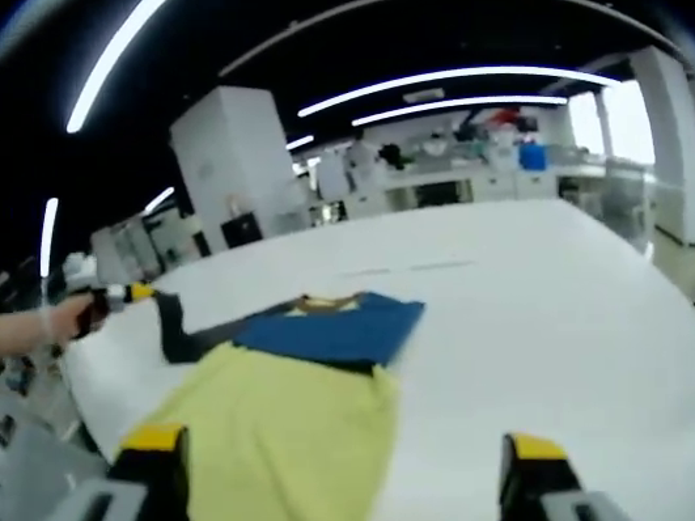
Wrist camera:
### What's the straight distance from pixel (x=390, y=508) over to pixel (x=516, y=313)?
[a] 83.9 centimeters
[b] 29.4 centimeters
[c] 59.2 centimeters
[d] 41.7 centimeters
b

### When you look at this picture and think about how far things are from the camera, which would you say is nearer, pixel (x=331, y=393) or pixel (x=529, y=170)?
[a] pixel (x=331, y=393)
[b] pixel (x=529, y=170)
a

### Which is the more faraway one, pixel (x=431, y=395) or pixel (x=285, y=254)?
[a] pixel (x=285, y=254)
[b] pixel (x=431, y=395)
a

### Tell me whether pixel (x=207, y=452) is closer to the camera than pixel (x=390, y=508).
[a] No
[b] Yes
a

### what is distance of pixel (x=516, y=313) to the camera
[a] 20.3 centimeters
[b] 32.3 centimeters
b

